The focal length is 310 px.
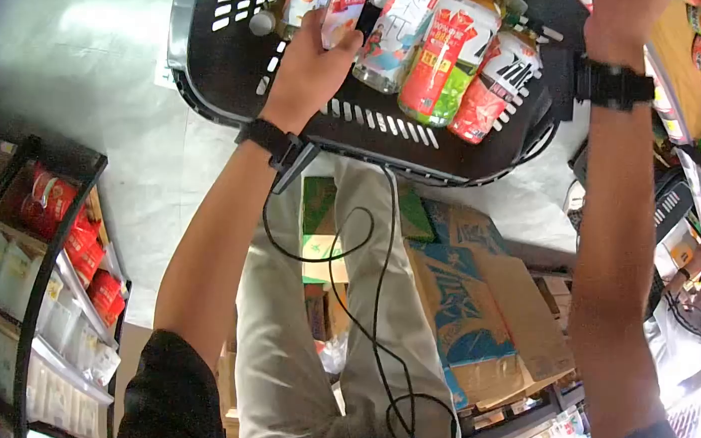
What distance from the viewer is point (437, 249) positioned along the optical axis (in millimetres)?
835

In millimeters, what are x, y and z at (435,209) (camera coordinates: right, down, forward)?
(275, -32, 974)

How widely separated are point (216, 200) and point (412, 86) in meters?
0.274

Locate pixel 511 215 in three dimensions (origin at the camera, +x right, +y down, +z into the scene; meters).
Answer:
(0.654, -0.010, 1.137)

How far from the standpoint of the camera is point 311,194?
837 mm

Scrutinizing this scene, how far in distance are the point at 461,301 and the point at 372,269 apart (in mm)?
300

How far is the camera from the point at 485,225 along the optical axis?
107.1 centimetres

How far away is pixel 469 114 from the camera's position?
0.406 meters

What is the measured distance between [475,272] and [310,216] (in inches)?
19.43

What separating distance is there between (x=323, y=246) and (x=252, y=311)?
1.252 feet

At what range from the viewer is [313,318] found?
1055mm

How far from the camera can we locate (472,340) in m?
0.641

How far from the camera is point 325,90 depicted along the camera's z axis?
0.280 meters

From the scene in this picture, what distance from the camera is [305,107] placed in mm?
273

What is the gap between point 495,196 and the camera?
106.4 centimetres

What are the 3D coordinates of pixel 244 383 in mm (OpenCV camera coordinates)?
(-164, 238, 388)

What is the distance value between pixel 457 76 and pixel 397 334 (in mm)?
391
